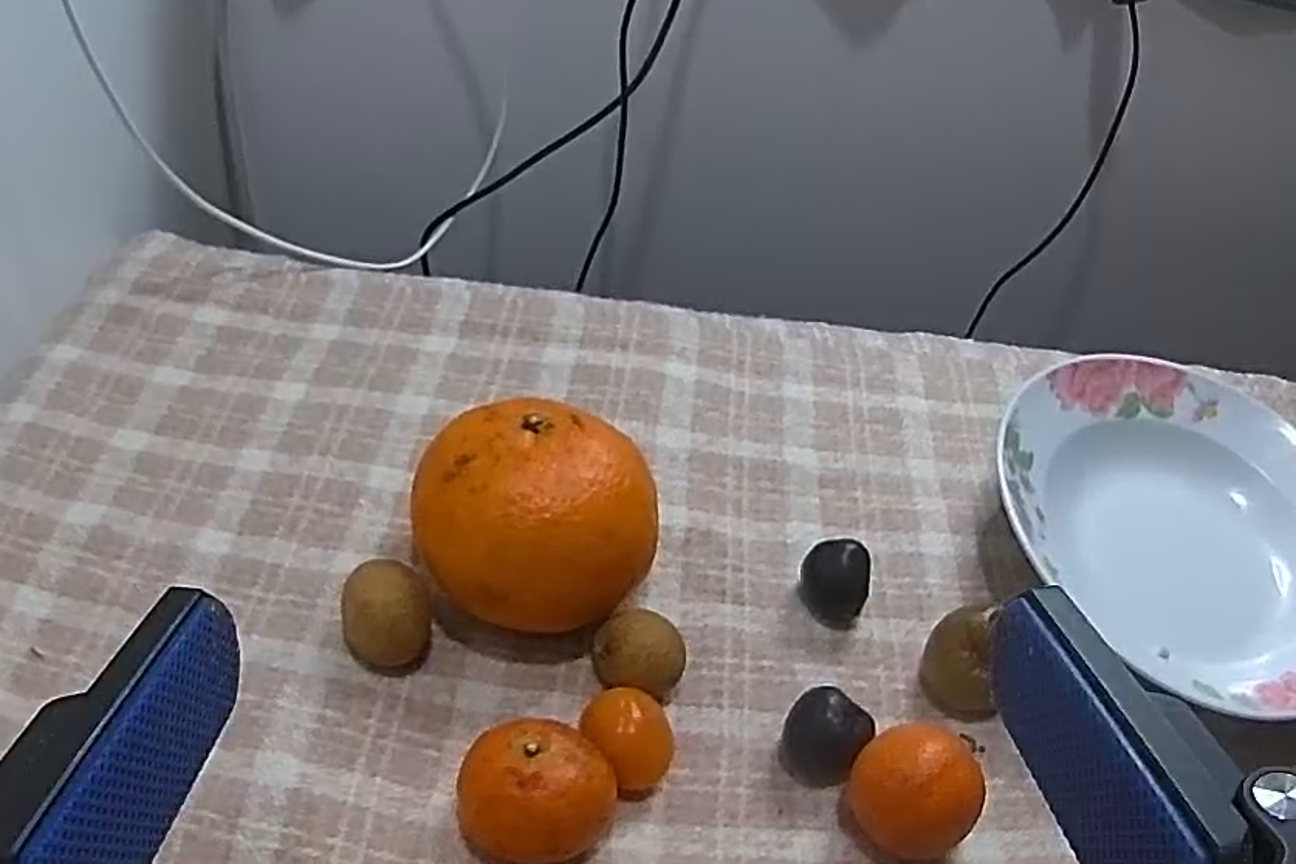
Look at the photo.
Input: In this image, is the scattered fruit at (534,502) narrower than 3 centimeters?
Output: no
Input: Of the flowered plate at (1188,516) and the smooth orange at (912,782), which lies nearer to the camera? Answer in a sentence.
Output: The smooth orange is closer to the camera.
